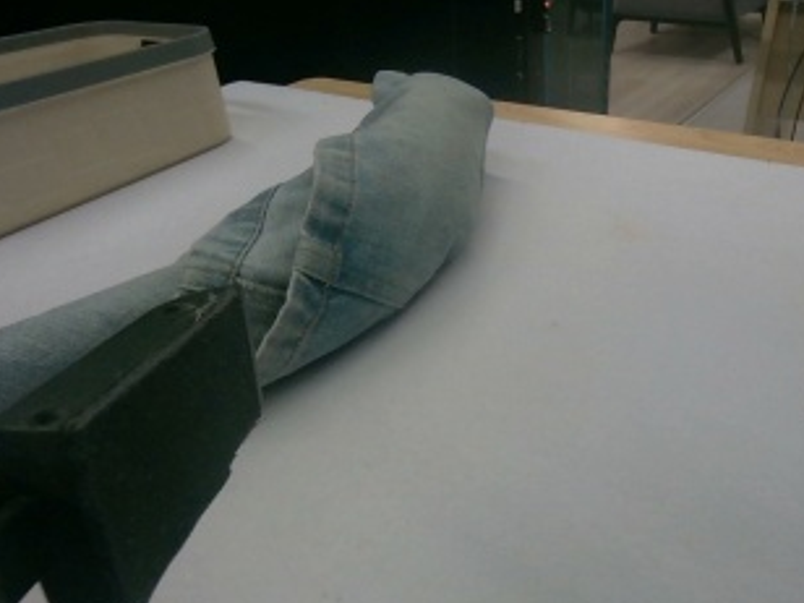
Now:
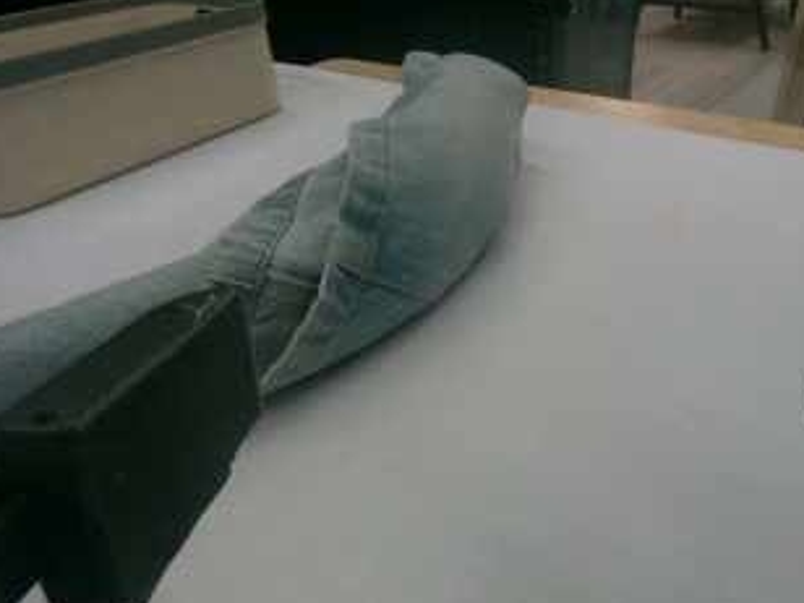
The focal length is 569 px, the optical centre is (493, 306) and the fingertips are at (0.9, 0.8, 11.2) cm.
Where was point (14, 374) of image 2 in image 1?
out of view
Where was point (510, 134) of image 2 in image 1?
[473, 148]
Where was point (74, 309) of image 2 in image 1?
[51, 318]
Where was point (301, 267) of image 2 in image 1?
[269, 275]
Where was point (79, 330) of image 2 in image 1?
[56, 338]
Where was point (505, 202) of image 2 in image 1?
[468, 212]
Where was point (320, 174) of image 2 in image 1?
[288, 189]
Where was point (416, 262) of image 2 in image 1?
[381, 269]
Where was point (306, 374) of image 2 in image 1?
[277, 377]
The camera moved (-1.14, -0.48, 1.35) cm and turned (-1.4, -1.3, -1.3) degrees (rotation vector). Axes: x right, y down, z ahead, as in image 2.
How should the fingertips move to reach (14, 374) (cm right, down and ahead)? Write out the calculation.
Same point in image 1: out of view, so can't triangulate
Estimated depth ≈ 19.3 cm
Right of the camera ≈ -16.5 cm
Down from the camera ≈ 2.3 cm
From the fingertips = (right, down, depth) - fingertips = (-16.5, 2.3, 19.3) - (0.9, 0.8, 11.2) = (-17.4, 1.5, 8.1) cm
Would closing now pinch that exact spot? no
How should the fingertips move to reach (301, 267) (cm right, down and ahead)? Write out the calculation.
Same point in image 1: (269, 275)
Lens distortion: small
Corrected for the turn = (269, 275) rotated by (1.4, 1.3, 1.3) degrees = (284, 256)
Parallax in x = 284 - 301 = -17 px
Pixels from centre = 284 - 493 = -209 px
Depth = (focal length · move right - pixels from centre · move ahead) / parallax = (569 · (-1.14) - (-209) · 1.35) / (-17) = (-648.66 - (-282.15)) / (-17) = -366.51 / (-17) = 21.6 cm
Right of the camera = (x - centre x) · depth / focal length = (301 - 493) · 21.6 / 569 = -7.3 cm
Down from the camera = (y - centre y) · depth / focal length = (267 - 306) · 21.6 / 569 = -1.5 cm
From the fingertips = (right, down, depth) - fingertips = (-7.3, -1.5, 21.6) - (0.9, 0.8, 11.2) = (-8.2, -2.3, 10.4) cm
Would closing now pinch that exact spot? no
